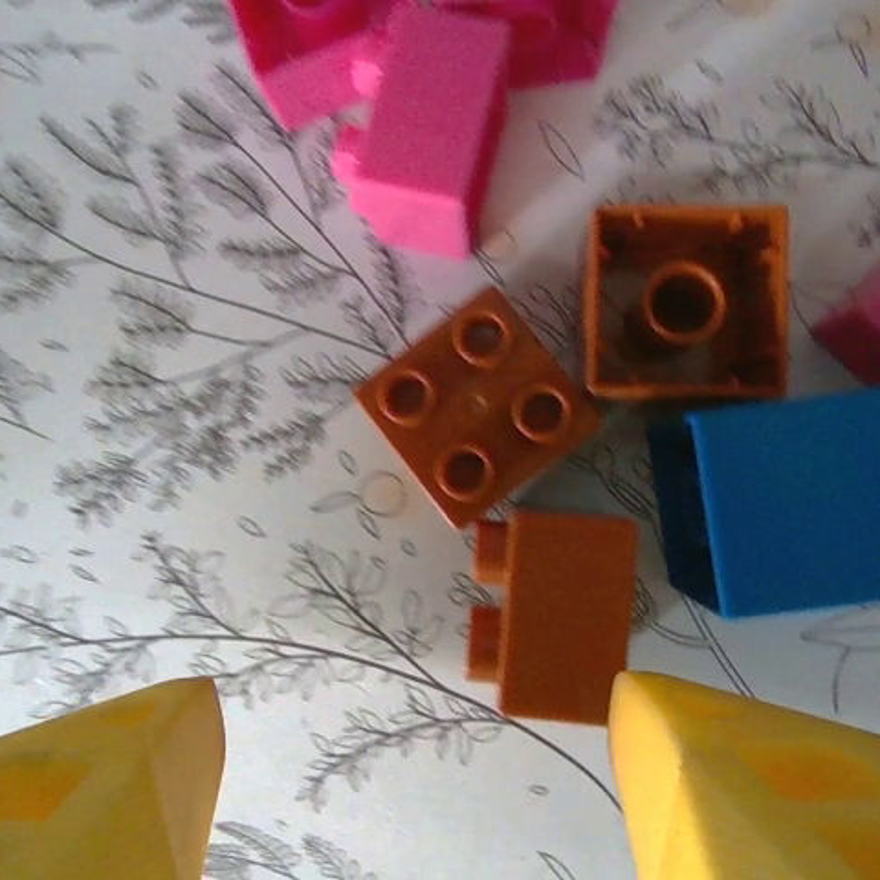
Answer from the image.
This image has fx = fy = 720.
Query: Measured from the camera's view, what's the offset of the orange-brown brick @ 479,407 from the dark blue lego @ 816,503 in left/right, up/down and forward/back?
Result: 4.9 centimetres left, 1.5 centimetres up, 1.6 centimetres forward.
Query: Horizontally in the image, is the orange-brown brick @ 479,407 on the left or the right of the orange brick @ 686,283?
Result: Left.
Query: With the orange brick @ 686,283 as the reference, is the dark blue lego @ 816,503 down or up on screen?
Result: Down.
